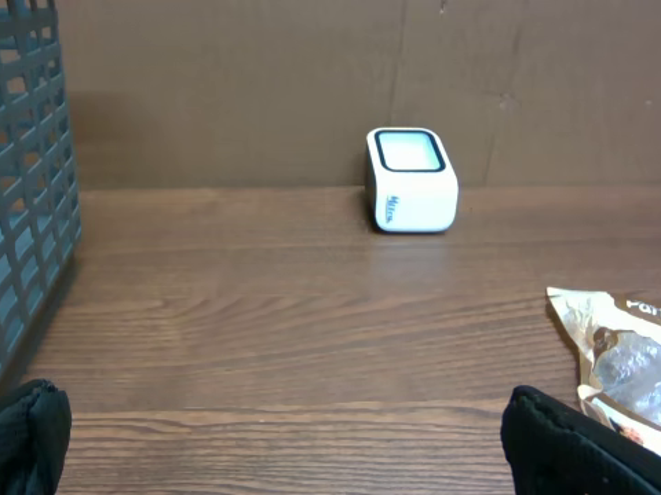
How far is the snack bag seen at <646, 359> from my fingertips? Round it.
Roughly 30 cm

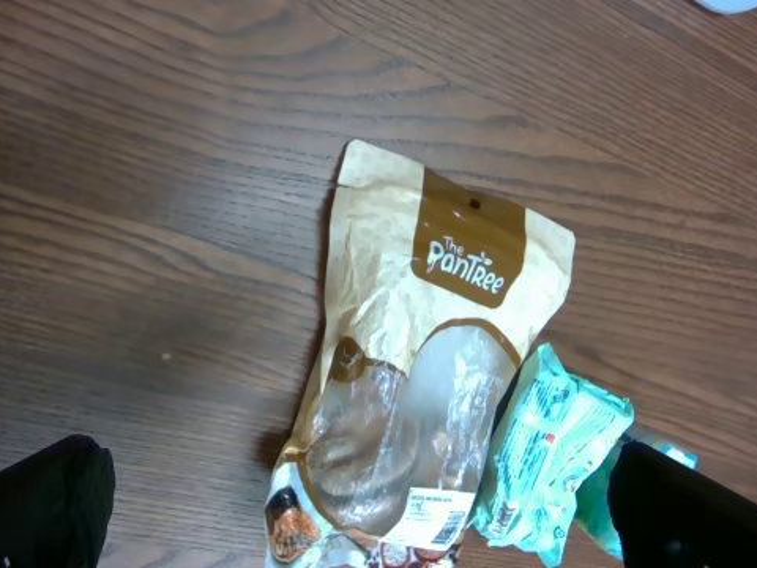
How far is the pouch seen at <431, 379> from my fingertips? Round it.
Roughly 18 cm

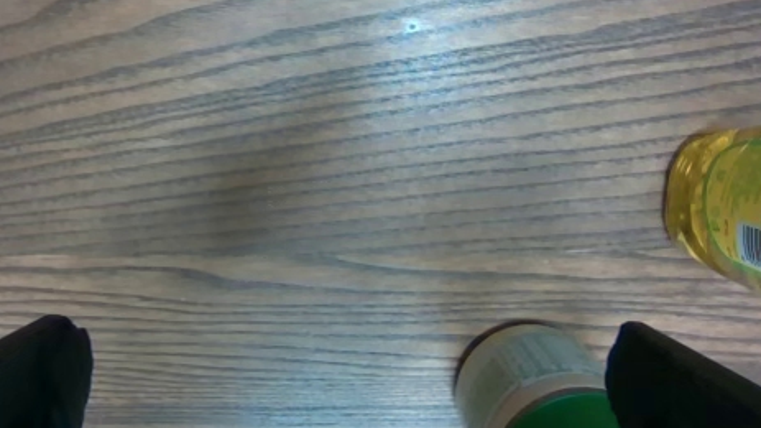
How far is the carton seen at <546, 392> from my fingertips? Round it.
Roughly 13 cm

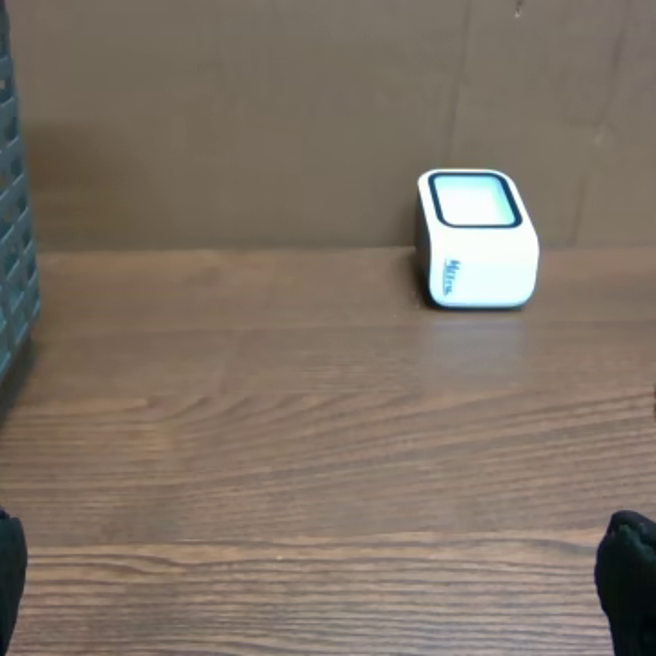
How far is the scanner seen at <480, 237> from my fingertips? Round it.
Roughly 43 cm

